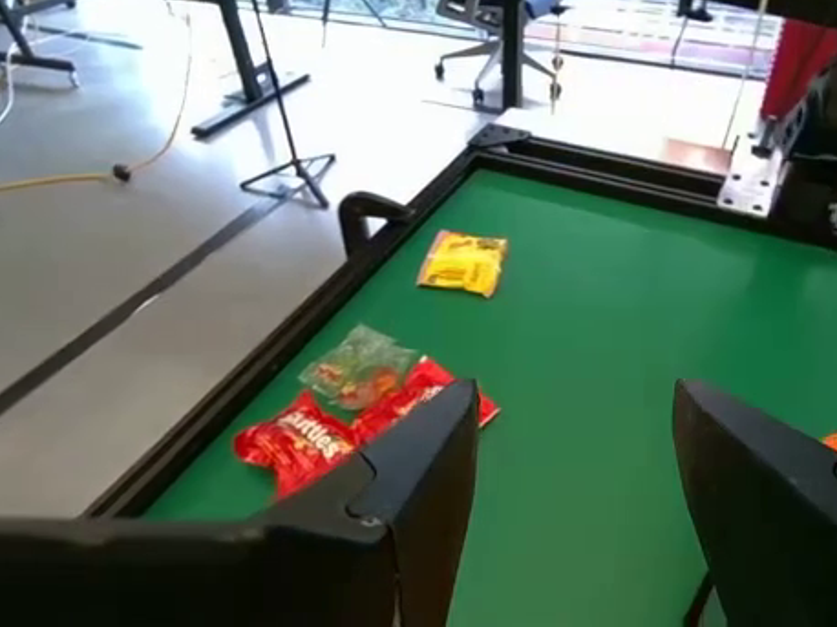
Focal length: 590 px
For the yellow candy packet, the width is 2.7 inches.
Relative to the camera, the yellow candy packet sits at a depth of 21.9 inches.
